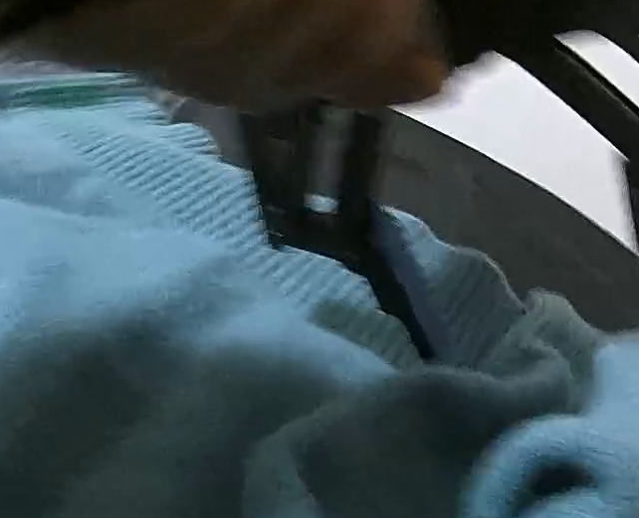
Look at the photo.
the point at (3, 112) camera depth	0.268 metres
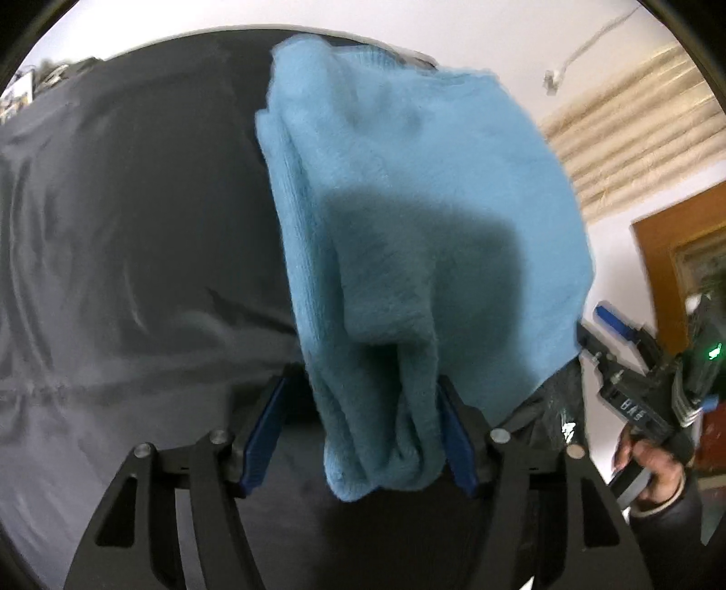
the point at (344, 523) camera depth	0.146 metres
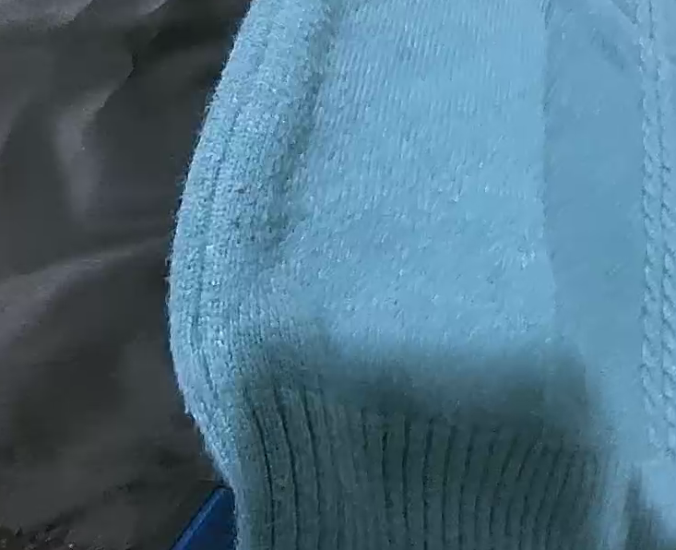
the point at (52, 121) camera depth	0.121 metres
